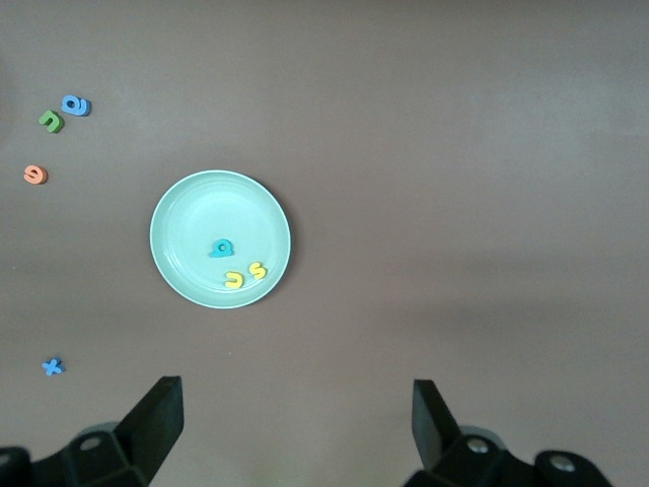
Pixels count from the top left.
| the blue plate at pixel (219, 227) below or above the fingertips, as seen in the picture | above |
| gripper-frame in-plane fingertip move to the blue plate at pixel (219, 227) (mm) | 141 to the left, 37 up |
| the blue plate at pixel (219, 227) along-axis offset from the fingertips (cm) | 41 |
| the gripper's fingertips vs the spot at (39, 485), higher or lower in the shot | higher |
